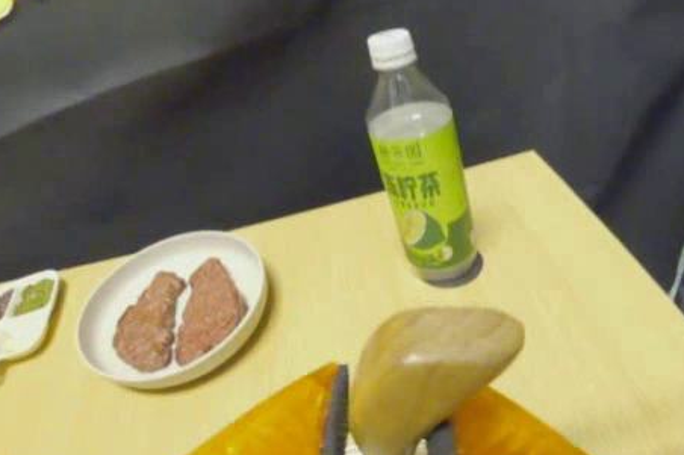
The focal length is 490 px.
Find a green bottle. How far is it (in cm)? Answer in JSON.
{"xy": [422, 170], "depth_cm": 33.4}
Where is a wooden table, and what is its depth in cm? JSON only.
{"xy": [592, 334], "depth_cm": 30.0}
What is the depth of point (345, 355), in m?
0.346
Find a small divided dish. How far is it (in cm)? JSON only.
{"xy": [9, 321], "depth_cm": 43.2}
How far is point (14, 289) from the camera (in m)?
0.489
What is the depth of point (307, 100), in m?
0.643
